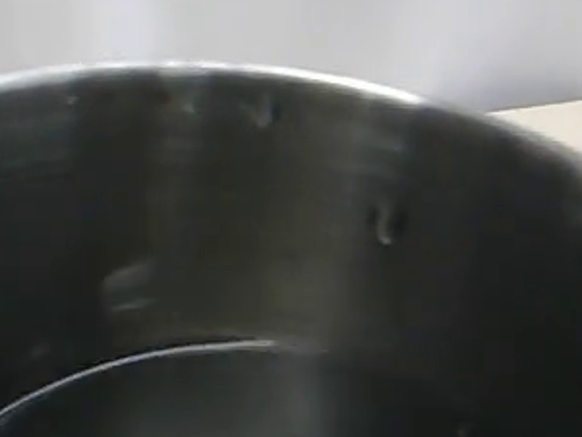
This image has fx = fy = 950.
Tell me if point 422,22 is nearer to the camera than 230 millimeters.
No.
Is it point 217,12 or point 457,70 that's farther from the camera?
Point 457,70.
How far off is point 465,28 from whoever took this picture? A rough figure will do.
508 millimeters.
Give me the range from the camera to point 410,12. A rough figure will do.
484 millimeters.
